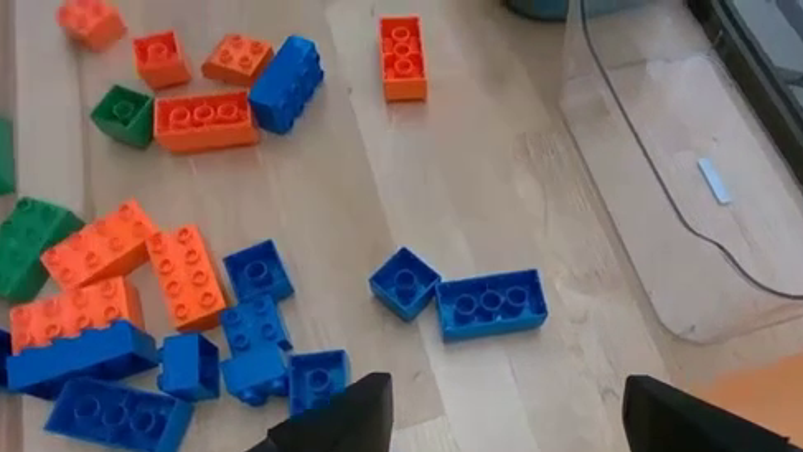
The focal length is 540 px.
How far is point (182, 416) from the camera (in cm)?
30.2
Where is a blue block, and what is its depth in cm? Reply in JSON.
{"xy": [111, 414], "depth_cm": 29.2}
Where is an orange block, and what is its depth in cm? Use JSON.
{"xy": [185, 269], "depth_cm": 32.5}
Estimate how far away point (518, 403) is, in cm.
32.4
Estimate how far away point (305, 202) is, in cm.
36.8
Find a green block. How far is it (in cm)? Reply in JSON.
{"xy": [122, 114], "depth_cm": 37.0}
